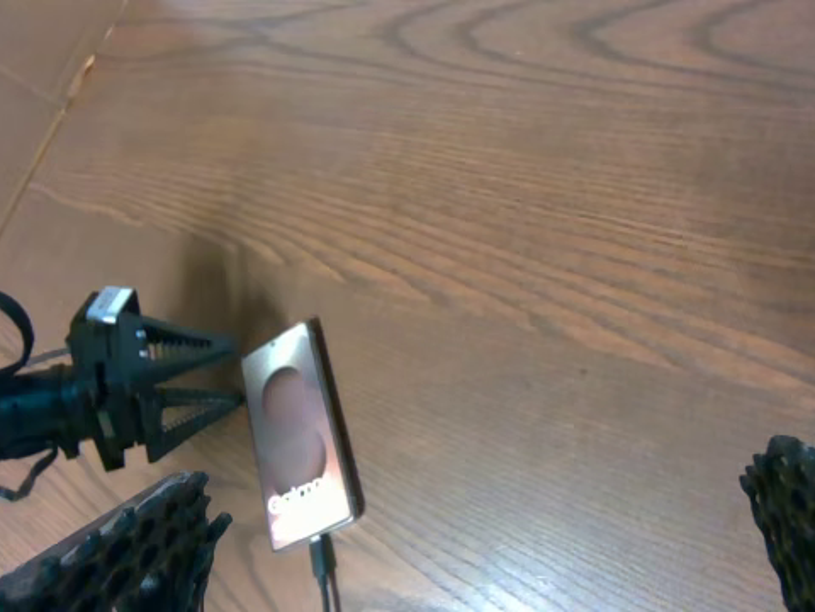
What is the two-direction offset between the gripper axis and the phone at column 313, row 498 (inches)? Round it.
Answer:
left 4 in, down 9 in
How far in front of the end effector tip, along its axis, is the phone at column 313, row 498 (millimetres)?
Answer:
231 mm
